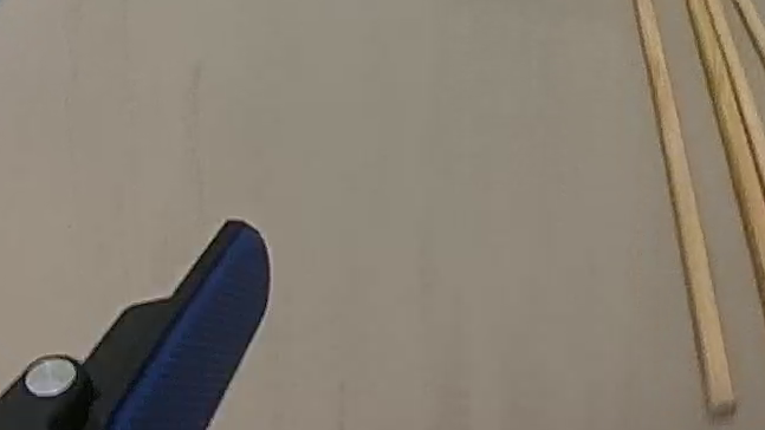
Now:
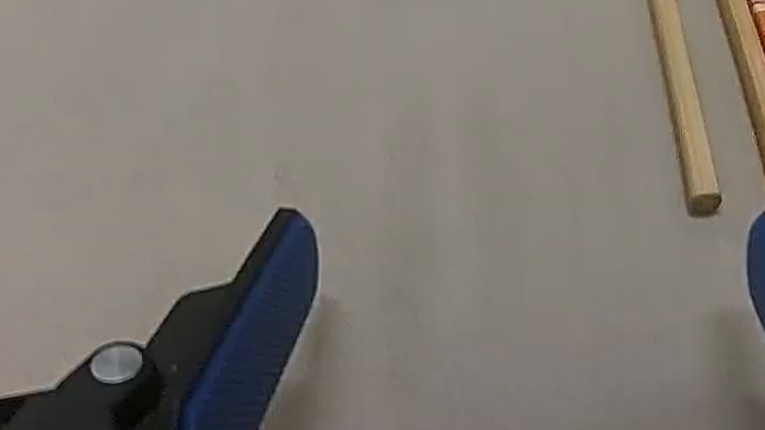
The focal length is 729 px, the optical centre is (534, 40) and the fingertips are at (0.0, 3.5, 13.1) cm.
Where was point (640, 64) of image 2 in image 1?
[665, 274]
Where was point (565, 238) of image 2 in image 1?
out of view
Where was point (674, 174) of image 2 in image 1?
[694, 380]
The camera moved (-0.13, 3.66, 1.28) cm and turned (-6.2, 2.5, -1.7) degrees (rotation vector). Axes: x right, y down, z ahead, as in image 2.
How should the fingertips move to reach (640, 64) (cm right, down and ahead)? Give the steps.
Match in image 1: (665, 274)
Lens distortion: too large to triangulate
Depth ~ 17.7 cm
Right of the camera = (x - centre x) * depth / focal length = (640 - 534) * 17.7 / 729 = 2.6 cm
Down from the camera = (y - centre y) * depth / focal length = (64 - 40) * 17.7 / 729 = 0.6 cm
From the fingertips = (right, down, depth) - fingertips = (2.6, 0.6, 17.7) - (0.0, 3.5, 13.1) = (2.6, -2.9, 4.6) cm
Would the fingertips close on that exact spot? no
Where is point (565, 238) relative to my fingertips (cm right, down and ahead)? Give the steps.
Match in image 1: out of view, so can't triangulate
Depth ~ 14.3 cm
Right of the camera = (x - centre x) * depth / focal length = (565 - 534) * 14.3 / 729 = 0.6 cm
Down from the camera = (y - centre y) * depth / focal length = (238 - 40) * 14.3 / 729 = 3.9 cm
From the fingertips = (right, down, depth) - fingertips = (0.6, 3.9, 14.3) - (0.0, 3.5, 13.1) = (0.6, 0.4, 1.2) cm
Would the fingertips close on that exact spot? maybe
